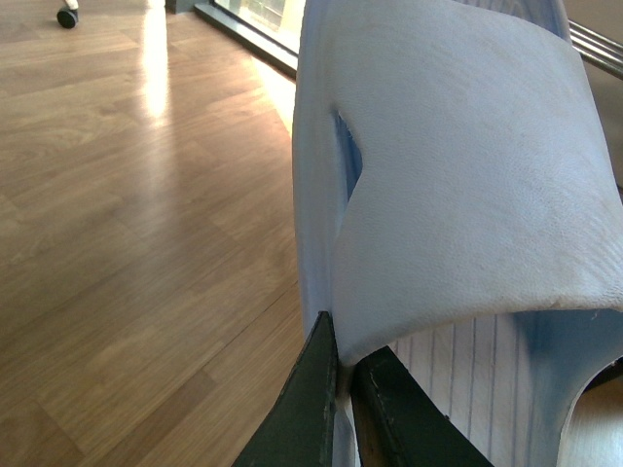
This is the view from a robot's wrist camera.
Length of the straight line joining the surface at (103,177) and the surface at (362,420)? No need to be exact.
Looks like 876 mm.
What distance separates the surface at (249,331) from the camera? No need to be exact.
The depth is 666 mm.
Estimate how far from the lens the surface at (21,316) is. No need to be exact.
Estimated at 581 mm.
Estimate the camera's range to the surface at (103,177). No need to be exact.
811 mm or so.
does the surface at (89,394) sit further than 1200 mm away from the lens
no
